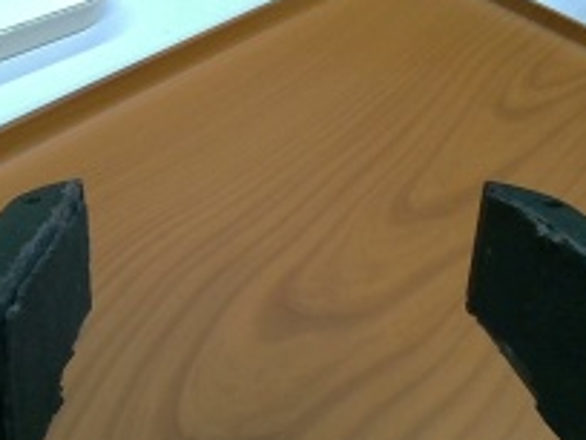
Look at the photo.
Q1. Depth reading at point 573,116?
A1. 326 mm

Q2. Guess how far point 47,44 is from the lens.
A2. 282 mm

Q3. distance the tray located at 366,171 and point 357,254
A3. 46 mm

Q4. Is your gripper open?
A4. Yes, its two fingers are spread apart.

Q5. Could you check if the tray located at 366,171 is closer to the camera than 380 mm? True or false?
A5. true

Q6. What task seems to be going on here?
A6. It isn't clear, but the open, empty gripper is over a wood-grain surface, perhaps about to pick something up or having just put something down.

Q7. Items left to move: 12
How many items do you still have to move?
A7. There are 12 items left to move.

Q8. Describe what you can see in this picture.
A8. Two dark gripper fingers are spread open above a brown wood-grain surface with a raised edge, and part of a white object on a pale surface shows at the top left.

